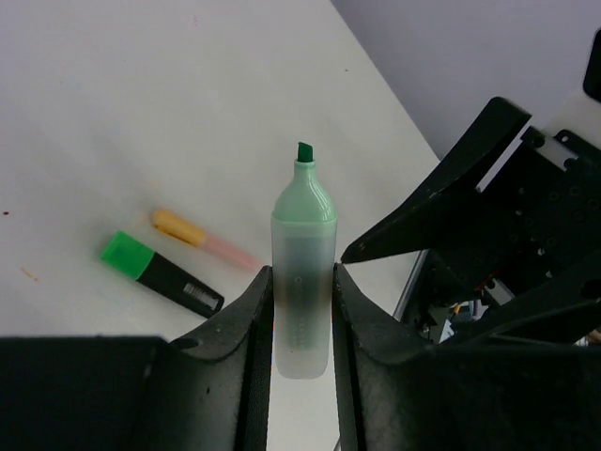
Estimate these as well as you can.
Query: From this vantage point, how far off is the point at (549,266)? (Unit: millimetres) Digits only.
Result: 192
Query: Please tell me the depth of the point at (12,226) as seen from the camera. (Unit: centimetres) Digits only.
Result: 25.1
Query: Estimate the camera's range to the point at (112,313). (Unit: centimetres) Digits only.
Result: 27.4
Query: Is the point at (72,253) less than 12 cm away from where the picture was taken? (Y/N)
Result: N
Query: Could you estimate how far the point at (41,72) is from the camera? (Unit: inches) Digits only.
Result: 11.4
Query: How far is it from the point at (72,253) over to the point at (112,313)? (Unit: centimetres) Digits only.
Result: 5.3
